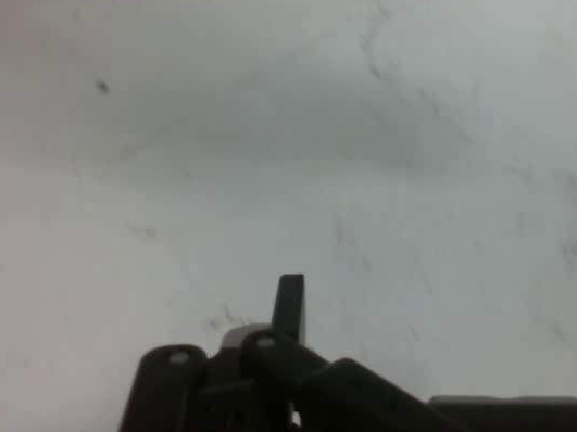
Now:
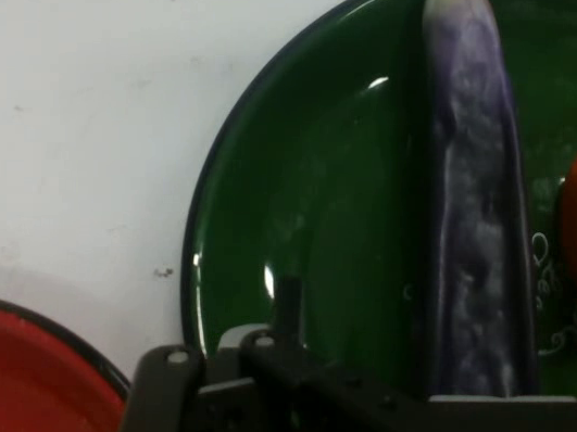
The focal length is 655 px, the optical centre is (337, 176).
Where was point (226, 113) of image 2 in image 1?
out of view
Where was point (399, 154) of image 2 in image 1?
out of view
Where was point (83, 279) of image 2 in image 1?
out of view
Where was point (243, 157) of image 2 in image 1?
out of view
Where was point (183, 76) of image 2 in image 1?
out of view
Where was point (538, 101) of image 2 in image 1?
out of view
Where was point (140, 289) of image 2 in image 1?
out of view
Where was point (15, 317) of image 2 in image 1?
out of view
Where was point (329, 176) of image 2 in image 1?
out of view
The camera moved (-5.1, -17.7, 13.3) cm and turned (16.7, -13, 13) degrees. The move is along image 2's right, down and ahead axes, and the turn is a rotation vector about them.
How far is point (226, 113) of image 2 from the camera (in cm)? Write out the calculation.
In image 1: out of view, so can't triangulate
Depth ≈ 27.7 cm
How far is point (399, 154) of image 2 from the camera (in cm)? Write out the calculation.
In image 1: out of view, so can't triangulate
Depth ≈ 25.3 cm
